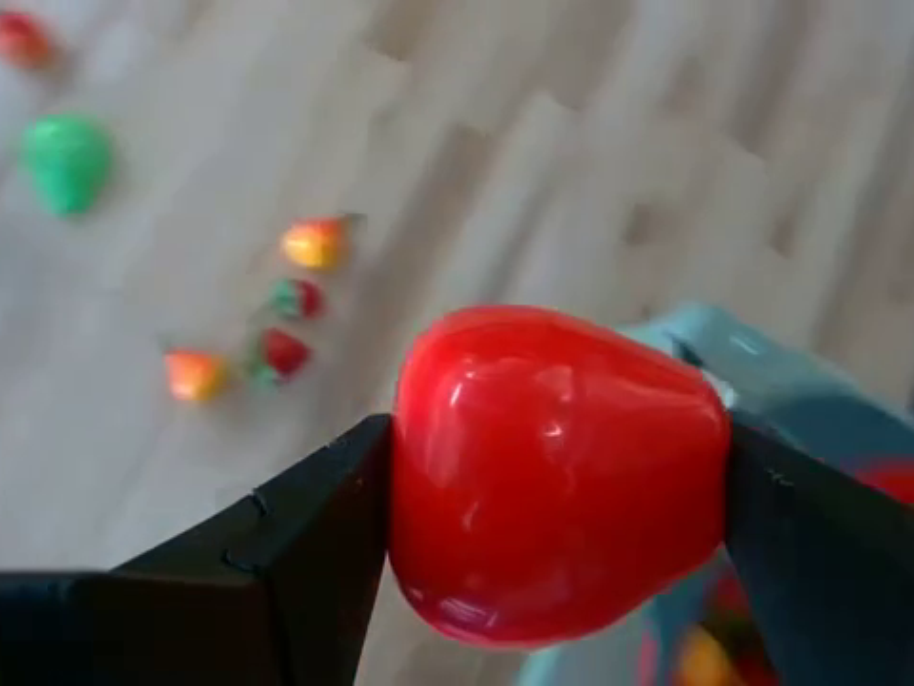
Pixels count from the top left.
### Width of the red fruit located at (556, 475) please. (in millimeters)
50 millimeters.

